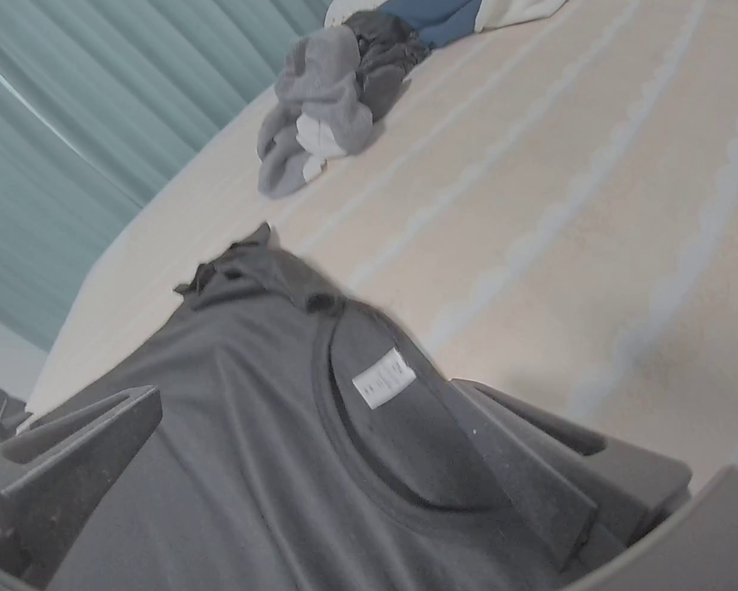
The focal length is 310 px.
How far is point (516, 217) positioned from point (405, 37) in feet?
1.18

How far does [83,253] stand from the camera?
1307 mm

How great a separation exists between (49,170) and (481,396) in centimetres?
194.4

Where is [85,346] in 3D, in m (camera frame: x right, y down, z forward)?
(-0.621, 0.149, 0.516)

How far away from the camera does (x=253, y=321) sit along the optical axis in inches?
10.17

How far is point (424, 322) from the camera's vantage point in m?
0.19

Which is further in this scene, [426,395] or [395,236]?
[395,236]

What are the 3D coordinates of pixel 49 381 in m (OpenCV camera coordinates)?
(-0.847, 0.294, 0.568)

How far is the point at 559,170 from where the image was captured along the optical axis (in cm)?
18.6

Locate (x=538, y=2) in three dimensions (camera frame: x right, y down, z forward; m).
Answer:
(0.237, -0.335, 0.262)

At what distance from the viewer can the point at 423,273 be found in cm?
20.7

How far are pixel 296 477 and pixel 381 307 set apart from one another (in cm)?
11.6

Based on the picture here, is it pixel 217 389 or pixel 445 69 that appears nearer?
pixel 217 389

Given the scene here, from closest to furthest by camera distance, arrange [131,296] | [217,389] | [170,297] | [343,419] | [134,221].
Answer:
[343,419] < [217,389] < [170,297] < [131,296] < [134,221]

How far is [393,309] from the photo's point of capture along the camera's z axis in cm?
20.5

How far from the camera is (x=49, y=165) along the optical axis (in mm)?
931

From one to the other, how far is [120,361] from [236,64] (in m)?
1.38

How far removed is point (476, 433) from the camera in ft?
0.29

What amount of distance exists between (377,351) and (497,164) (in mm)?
160

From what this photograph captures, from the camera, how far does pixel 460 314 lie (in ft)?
0.59

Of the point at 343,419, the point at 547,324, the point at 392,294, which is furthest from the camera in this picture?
the point at 392,294

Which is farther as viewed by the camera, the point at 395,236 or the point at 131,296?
the point at 131,296

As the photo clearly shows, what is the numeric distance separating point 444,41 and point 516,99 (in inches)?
8.49
